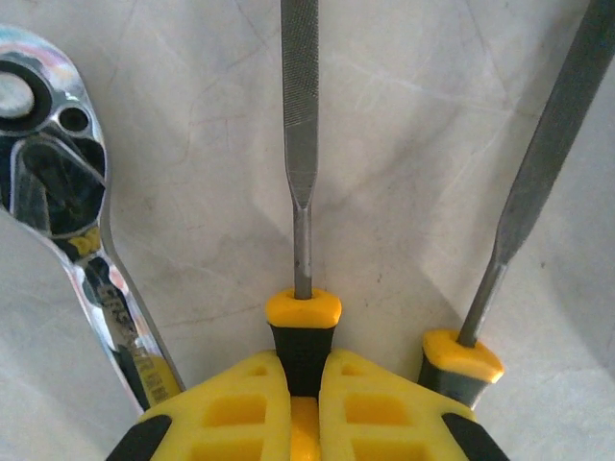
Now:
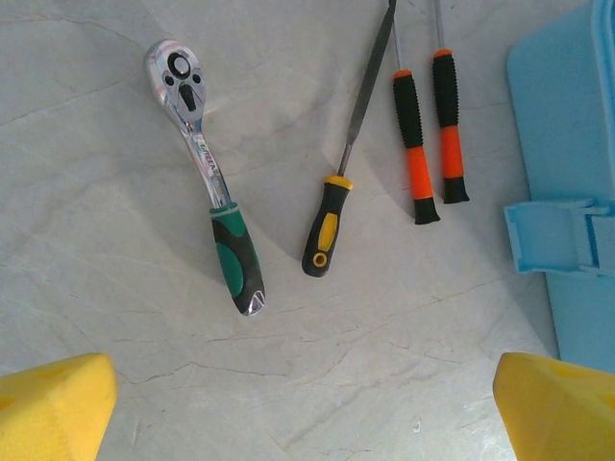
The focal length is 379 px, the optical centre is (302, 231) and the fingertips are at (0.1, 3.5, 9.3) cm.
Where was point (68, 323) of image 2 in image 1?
out of view
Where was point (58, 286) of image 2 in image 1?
out of view
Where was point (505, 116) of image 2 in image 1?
out of view
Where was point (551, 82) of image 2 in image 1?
out of view
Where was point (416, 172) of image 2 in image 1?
out of view
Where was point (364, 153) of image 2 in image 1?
[542, 268]
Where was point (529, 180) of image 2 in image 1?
out of view
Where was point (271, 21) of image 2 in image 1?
out of view
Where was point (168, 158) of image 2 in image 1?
[69, 289]
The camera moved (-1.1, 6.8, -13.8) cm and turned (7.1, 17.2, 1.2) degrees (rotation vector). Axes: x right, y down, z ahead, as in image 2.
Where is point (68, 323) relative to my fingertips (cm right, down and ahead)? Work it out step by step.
Same point in image 1: out of view, so can't triangulate
Depth ≈ 20.9 cm
Right of the camera = (x − centre x) × depth ÷ focal length = (68 − 302) × 20.9 ÷ 379 = -12.9 cm
Down from the camera = (y − centre y) × depth ÷ focal length = (323 − 231) × 20.9 ÷ 379 = 5.1 cm
Offset = (right, down, depth) − fingertips = (-12.9, 5.1, 20.9) − (0.1, 3.5, 9.3) = (-13.0, 1.6, 11.6) cm
Between the fingers? no
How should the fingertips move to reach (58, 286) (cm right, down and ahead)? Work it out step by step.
Same point in image 1: out of view, so can't triangulate
Depth ≈ 20.6 cm
Right of the camera = (x − centre x) × depth ÷ focal length = (58 − 302) × 20.6 ÷ 379 = -13.3 cm
Down from the camera = (y − centre y) × depth ÷ focal length = (286 − 231) × 20.6 ÷ 379 = 3.0 cm
Offset = (right, down, depth) − fingertips = (-13.3, 3.0, 20.6) − (0.1, 3.5, 9.3) = (-13.4, -0.5, 11.3) cm
Between the fingers? no
